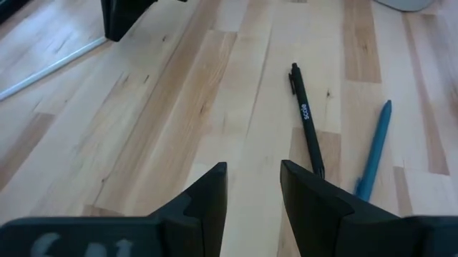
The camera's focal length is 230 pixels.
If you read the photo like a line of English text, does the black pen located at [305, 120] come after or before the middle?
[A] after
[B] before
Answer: [A] after
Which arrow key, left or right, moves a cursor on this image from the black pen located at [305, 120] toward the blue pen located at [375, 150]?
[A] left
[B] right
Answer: [B] right
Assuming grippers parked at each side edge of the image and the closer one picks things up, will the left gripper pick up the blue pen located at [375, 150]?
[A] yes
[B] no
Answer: [B] no
